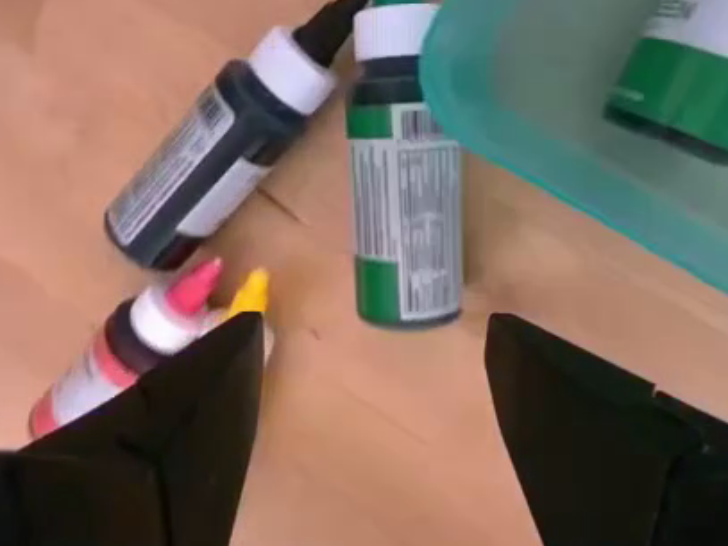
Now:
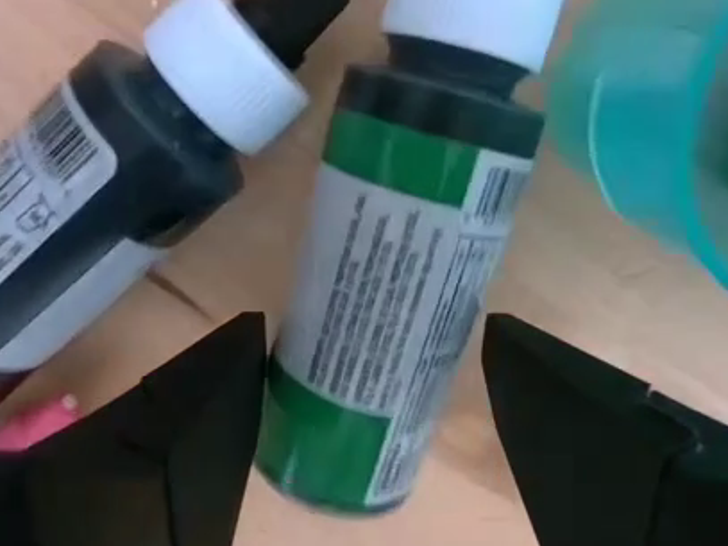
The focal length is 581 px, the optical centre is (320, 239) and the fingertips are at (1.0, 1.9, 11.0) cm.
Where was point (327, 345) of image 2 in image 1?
[359, 228]
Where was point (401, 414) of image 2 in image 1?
[403, 259]
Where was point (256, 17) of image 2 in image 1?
[304, 41]
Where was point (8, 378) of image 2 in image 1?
[190, 241]
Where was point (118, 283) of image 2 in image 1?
[241, 187]
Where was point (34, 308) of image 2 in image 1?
[198, 196]
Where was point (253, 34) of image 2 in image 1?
[301, 51]
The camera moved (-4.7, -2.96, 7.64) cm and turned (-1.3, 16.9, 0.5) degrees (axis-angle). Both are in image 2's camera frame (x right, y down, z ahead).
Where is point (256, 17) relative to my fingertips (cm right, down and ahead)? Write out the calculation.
Same point in image 1: (304, 41)
Lens distortion: small
With the camera's turn undone = (304, 41) rotated by (1.3, -16.9, -0.5) degrees = (123, 16)
Disparity in x = 123 - 256 = -133 px
Pixels from centre = 123 - 320 = -197 px
Depth = (focal length · move right - pixels from centre · move ahead) / disparity = (581 · (-4.7) - (-197) · 7.64) / (-133) = (-2730.7 - (-1505.08)) / (-133) = -1225.62 / (-133) = 9.2 cm
Right of the camera = (x - centre x) · depth / focal length = (256 - 320) · 9.2 / 581 = -1.0 cm
Down from the camera = (y - centre y) · depth / focal length = (17 - 239) · 9.2 / 581 = -3.5 cm
Offset = (right, down, depth) - fingertips = (-1.0, -3.5, 9.2) - (1.0, 1.9, 11.0) = (-2.0, -5.4, -1.8) cm
Between the fingers? no
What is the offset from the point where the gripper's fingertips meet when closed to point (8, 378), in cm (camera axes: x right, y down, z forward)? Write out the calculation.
Same point in image 1: (190, 241)
Lens distortion: small
With the camera's turn undone = (190, 241) rotated by (1.3, -16.9, -0.5) degrees = (-9, 229)
Disparity in y = 229 - 378 = -149 px
Pixels from centre = 229 - 239 = -10 px
Depth = (focal length · move down - pixels from centre · move ahead) / disparity = (581 · (-2.96) - (-10) · 7.64) / (-149) = (-1719.76 - (-76.4)) / (-149) = -1643.36 / (-149) = 11.0 cm
Right of the camera = (x - centre x) · depth / focal length = (8 - 320) · 11.0 / 581 = -5.9 cm
Down from the camera = (y - centre y) · depth / focal length = (378 - 239) · 11.0 / 581 = 2.6 cm
Offset = (right, down, depth) - fingertips = (-5.9, 2.6, 11.0) - (1.0, 1.9, 11.0) = (-6.9, 0.7, 0.0) cm
Between the fingers? no
